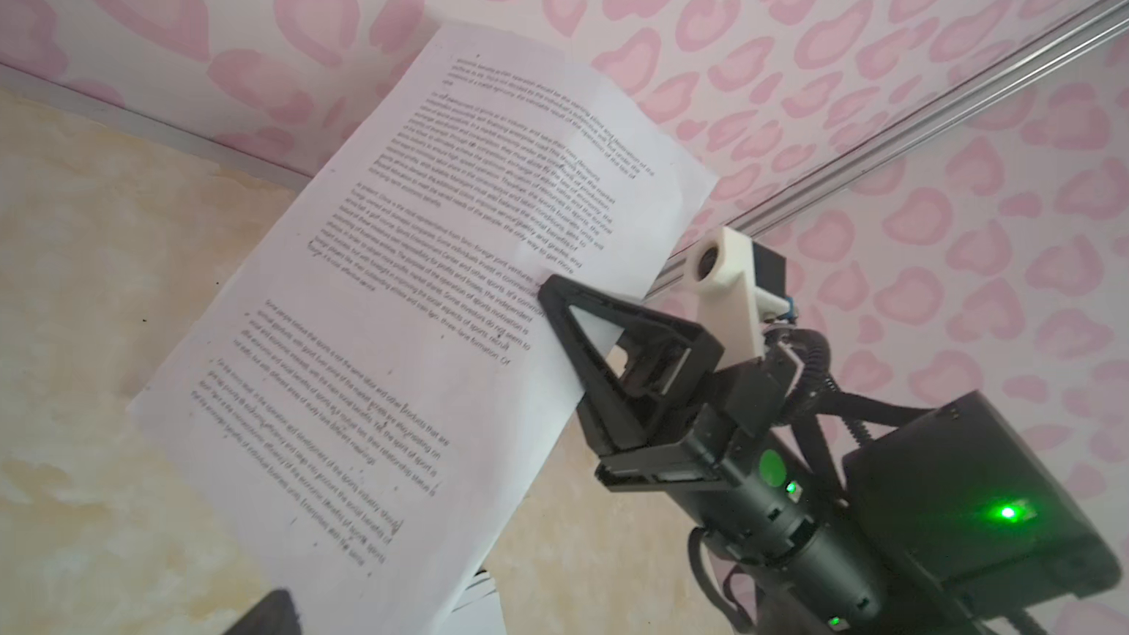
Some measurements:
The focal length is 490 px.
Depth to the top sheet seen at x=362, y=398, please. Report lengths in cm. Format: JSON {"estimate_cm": 23.2}
